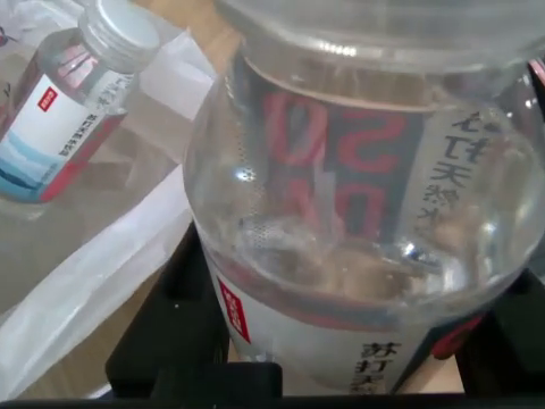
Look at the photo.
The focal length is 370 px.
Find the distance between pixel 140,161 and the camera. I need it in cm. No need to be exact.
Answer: around 37 cm
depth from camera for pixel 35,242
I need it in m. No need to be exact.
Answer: around 0.29 m
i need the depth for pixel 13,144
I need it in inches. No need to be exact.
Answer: around 10 in
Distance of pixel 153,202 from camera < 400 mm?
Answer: yes
